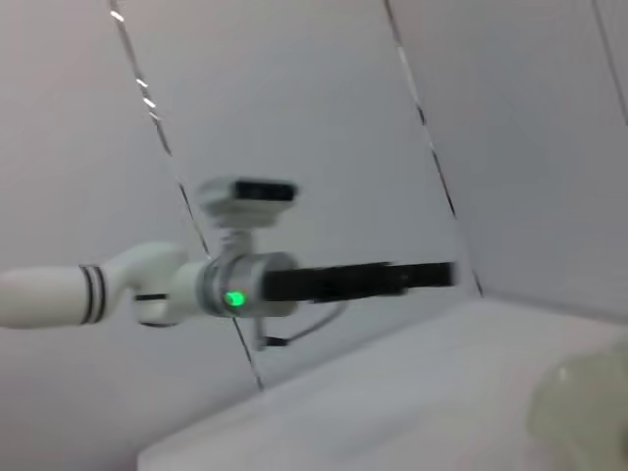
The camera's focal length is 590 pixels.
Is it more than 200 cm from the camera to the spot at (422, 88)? no
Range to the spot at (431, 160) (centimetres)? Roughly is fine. The range from the camera to the spot at (431, 160) is 100 cm.
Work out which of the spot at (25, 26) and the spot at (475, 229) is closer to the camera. Between the spot at (25, 26) and the spot at (475, 229), the lens is nearest to the spot at (25, 26).
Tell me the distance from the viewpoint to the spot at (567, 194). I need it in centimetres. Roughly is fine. In camera coordinates, the spot at (567, 194) has a depth of 73 cm.
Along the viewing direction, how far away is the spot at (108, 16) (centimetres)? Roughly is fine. Measured from the camera, the spot at (108, 16) is 86 cm away.
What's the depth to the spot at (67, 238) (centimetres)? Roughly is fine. From where the picture was taken, the spot at (67, 238) is about 85 cm away.
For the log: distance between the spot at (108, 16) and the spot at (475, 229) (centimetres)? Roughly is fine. The actual distance between the spot at (108, 16) and the spot at (475, 229) is close to 64 cm.
